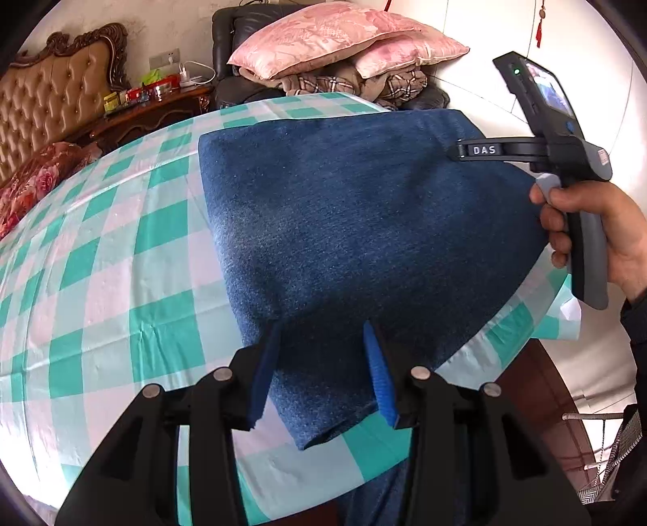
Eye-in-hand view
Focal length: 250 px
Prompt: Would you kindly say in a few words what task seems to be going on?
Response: Folding a denim garment

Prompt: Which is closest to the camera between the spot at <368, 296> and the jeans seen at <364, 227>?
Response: the spot at <368, 296>

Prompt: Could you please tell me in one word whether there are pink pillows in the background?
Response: Yes

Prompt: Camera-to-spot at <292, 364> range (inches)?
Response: 4.5 in

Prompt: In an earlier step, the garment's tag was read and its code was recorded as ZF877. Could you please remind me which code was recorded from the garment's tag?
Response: The code recorded from the garment's tag was ZF877.

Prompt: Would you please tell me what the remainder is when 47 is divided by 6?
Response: The remainder is 5 when 47 is divided by 6.

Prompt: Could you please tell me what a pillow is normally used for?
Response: A pillow is normally used to support the head while resting or sleeping.

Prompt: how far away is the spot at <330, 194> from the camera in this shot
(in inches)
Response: 7.1 in

